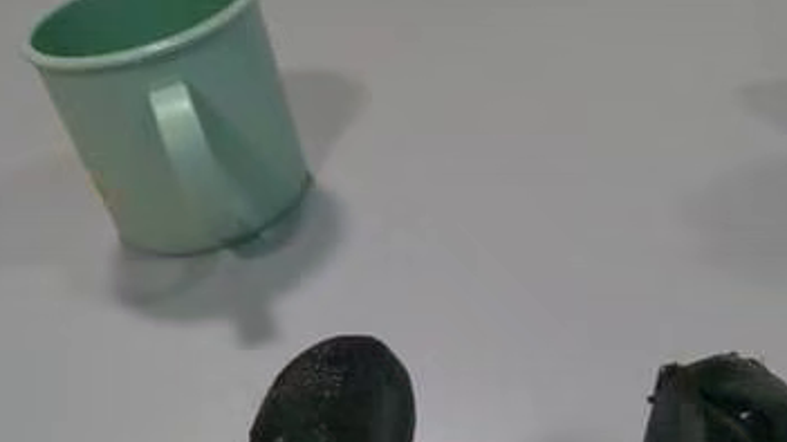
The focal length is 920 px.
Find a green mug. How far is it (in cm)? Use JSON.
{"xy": [158, 68], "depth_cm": 28.1}
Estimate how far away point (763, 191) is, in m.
0.314
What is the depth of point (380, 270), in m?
0.313
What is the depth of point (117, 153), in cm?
30.0
